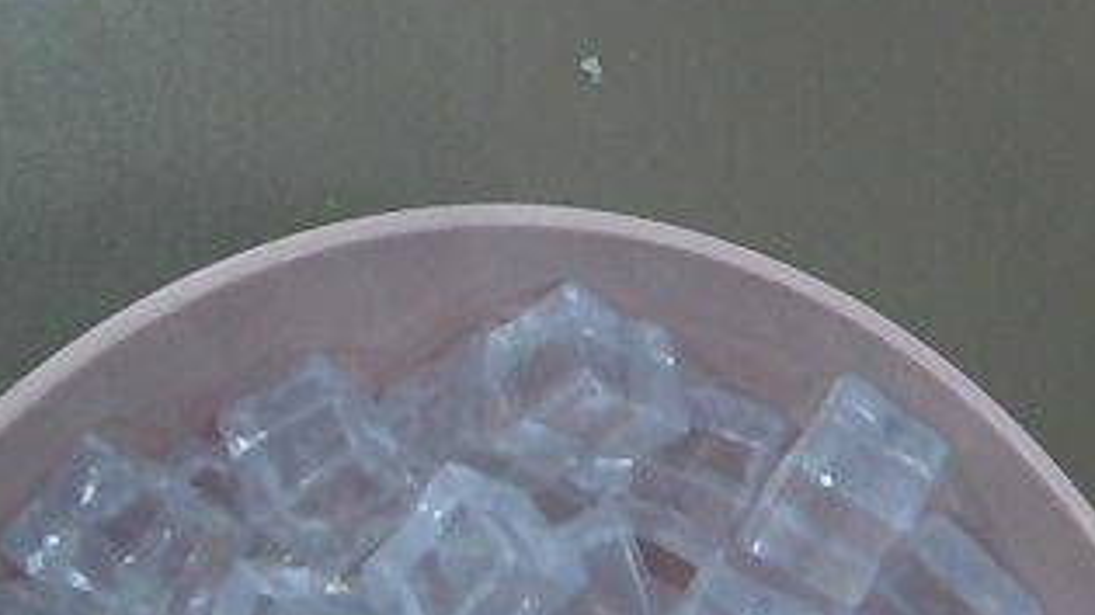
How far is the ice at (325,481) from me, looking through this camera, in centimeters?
About 23.8 centimeters
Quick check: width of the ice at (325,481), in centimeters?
About 2.4 centimeters
